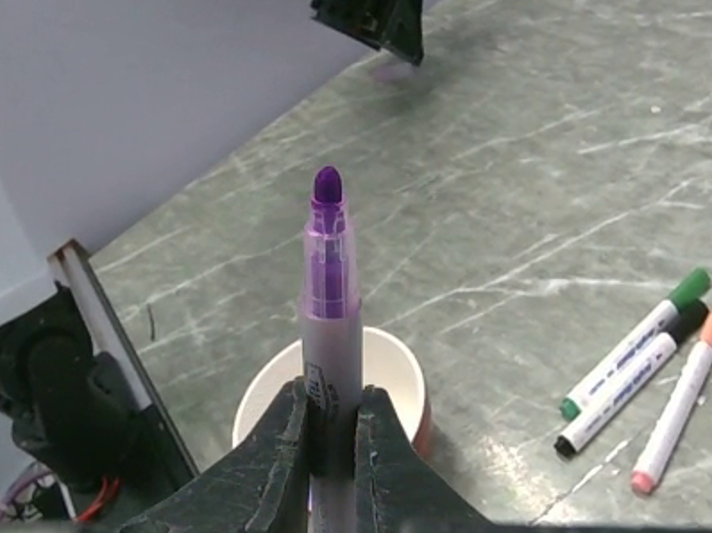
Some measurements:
How far into the scene is the surface at (x=707, y=170), counting from the camera? Report lengths in cm. -> Approximately 48.1 cm
please estimate depth for the surface at (x=292, y=517)
Report lengths in cm. -> Approximately 7.8 cm
I'd like to know the distance between the surface at (x=108, y=86) and the surface at (x=406, y=510). Report lengths in cm. -> Approximately 67.7 cm
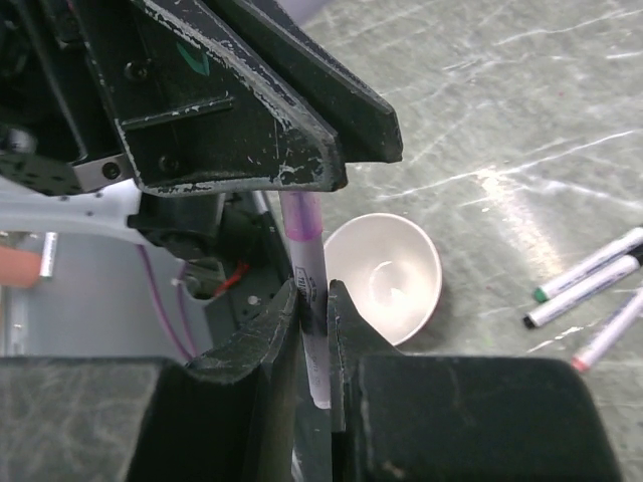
How far into the scene is the surface at (x=263, y=113), counting from the camera? Report lengths in cm. -> Approximately 9.6 cm
please estimate depth for the surface at (x=176, y=161)
Report lengths in cm. -> Approximately 13.2 cm
I'd like to know the distance between the surface at (x=569, y=66) and the surface at (x=563, y=187). Report lengths in cm. -> Approximately 12.2 cm
